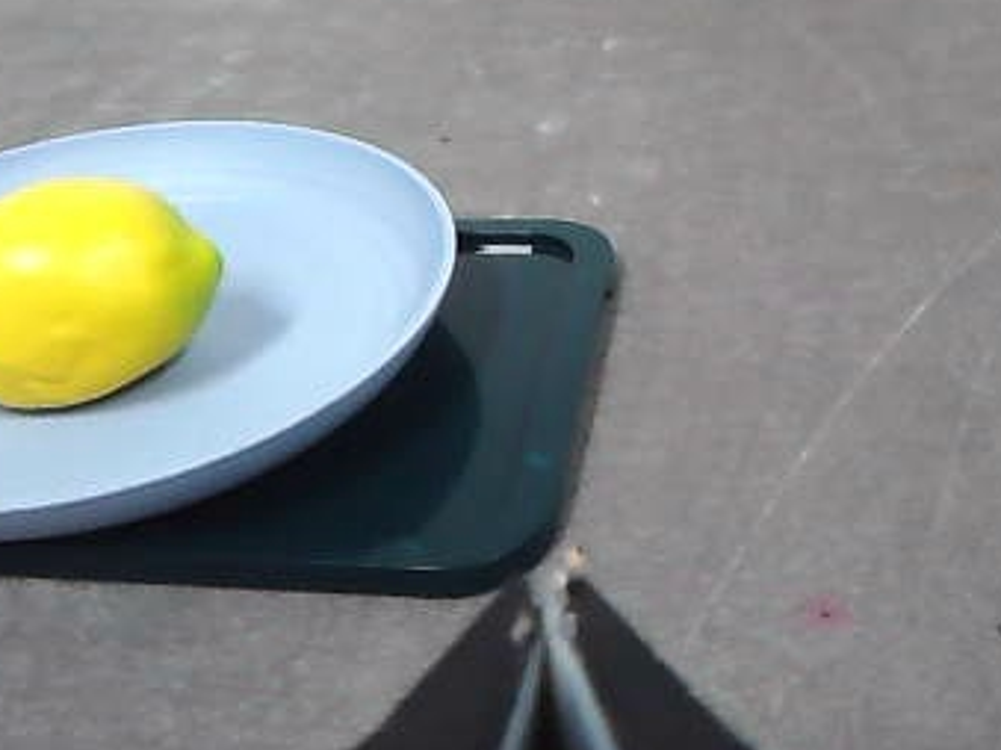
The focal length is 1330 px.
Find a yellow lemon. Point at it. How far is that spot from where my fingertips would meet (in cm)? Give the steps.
Where the fingertips would meet: at (556, 672), depth ≈ 12.3 cm
Yellow lemon: at (66, 293), depth ≈ 32.8 cm
Forward = object depth - fingertip depth = 32.8 - 12.3 = 20.5 cm
Right of the fingertips ≈ -11.9 cm
Down from the fingertips ≈ -4.4 cm
Straight-line distance = √(forward² + right² + down²) = √(20.5² + (-11.9)² + (-4.4)²) = 24.1 cm
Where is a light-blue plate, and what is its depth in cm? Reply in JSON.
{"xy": [344, 287], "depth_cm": 38.7}
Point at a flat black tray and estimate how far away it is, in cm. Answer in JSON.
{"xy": [494, 432], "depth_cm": 34.0}
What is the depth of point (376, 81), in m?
0.555
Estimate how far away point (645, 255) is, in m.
0.420
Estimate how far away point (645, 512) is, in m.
0.319
